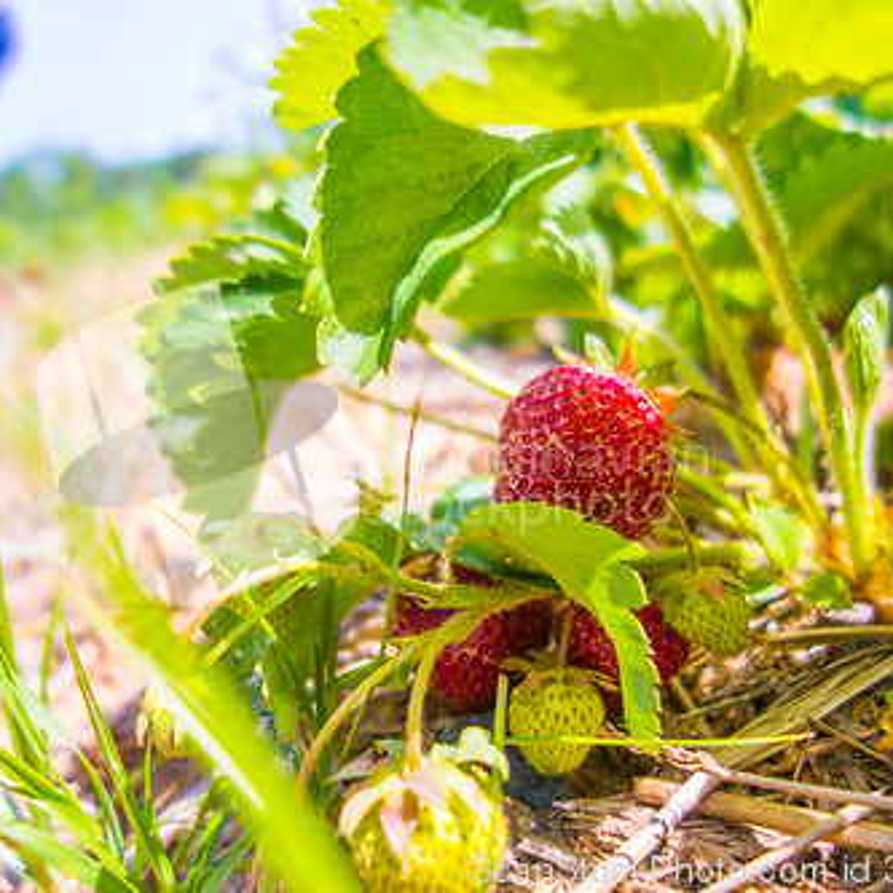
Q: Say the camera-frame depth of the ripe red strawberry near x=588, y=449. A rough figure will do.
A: Looks like 23 centimetres.
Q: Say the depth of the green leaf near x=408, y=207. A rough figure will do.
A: Looks like 23 centimetres.
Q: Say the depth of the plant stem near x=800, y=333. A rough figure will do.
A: Looks like 25 centimetres.
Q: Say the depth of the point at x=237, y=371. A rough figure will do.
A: Looks like 30 centimetres.
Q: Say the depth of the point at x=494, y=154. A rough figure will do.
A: Looks like 23 centimetres.
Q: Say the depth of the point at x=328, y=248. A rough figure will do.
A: Looks like 23 centimetres.
